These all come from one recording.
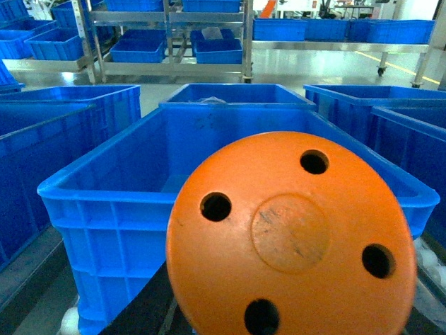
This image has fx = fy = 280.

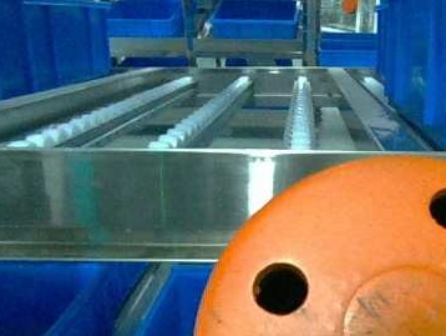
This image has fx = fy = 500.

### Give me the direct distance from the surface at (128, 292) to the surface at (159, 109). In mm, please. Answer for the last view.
494 millimetres

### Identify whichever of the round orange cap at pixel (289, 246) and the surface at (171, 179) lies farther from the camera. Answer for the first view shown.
the surface at (171, 179)

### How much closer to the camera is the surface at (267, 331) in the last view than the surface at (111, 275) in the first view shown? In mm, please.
170 millimetres

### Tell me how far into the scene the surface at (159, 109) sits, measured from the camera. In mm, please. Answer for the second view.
997 millimetres

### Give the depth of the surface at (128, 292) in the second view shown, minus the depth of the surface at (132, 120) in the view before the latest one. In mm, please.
280 millimetres

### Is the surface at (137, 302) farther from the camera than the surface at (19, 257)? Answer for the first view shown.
no

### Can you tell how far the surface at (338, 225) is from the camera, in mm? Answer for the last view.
75 millimetres

